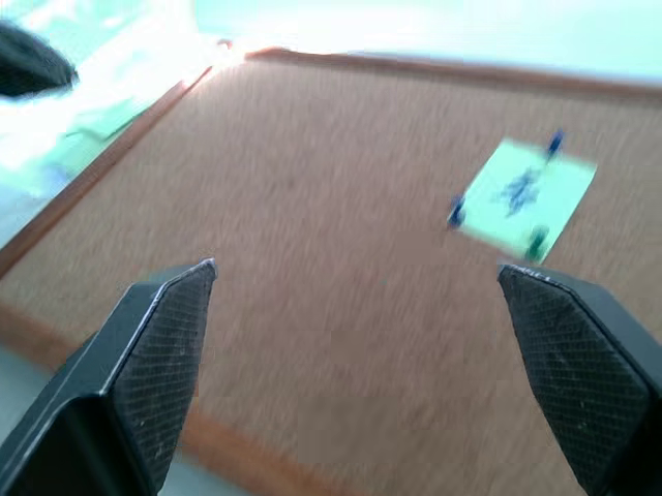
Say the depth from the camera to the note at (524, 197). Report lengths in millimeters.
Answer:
215 millimeters
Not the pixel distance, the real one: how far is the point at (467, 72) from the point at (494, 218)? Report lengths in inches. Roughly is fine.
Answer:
5 inches
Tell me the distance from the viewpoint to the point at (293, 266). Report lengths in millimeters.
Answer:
217 millimeters
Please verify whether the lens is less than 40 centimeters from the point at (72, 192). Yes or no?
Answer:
yes
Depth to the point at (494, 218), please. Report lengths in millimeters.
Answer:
211 millimeters
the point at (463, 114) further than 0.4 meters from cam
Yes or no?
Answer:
no
